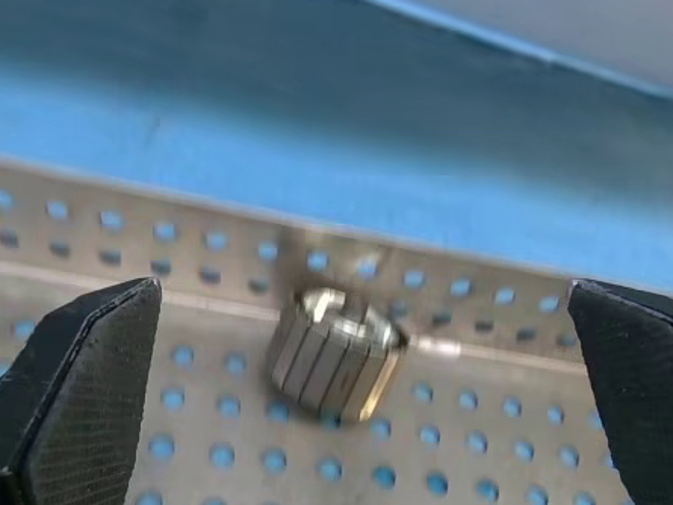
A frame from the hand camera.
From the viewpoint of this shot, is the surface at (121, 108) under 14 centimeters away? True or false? False.
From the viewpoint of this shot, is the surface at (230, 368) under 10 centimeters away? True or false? False.
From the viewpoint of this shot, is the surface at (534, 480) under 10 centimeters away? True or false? False.
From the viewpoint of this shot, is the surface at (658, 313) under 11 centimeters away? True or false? True.
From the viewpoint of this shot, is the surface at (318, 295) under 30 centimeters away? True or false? True.
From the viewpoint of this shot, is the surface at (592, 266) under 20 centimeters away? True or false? False.
